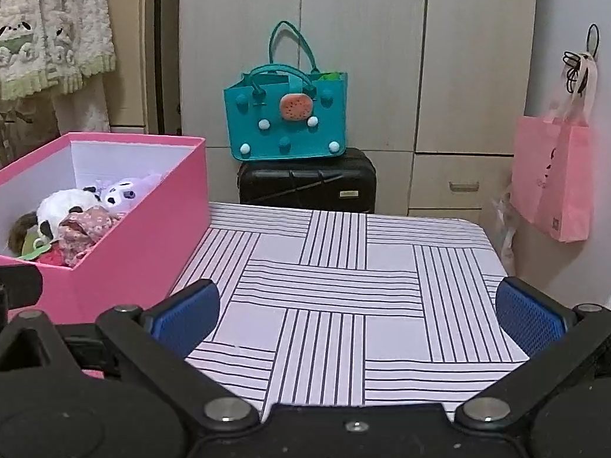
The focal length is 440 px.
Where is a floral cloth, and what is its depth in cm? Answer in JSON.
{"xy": [83, 227], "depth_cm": 32.6}
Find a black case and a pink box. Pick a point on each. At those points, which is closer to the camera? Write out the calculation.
Black case: pixel (307, 180), depth ≈ 109.8 cm
Pink box: pixel (139, 241), depth ≈ 32.3 cm
Compare the depths: 32.3 < 109.8
Answer: pink box
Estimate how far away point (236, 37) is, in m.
1.165
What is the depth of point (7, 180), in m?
0.367
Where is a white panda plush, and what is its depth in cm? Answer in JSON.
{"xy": [60, 203], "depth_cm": 36.8}
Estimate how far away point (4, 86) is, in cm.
81.9
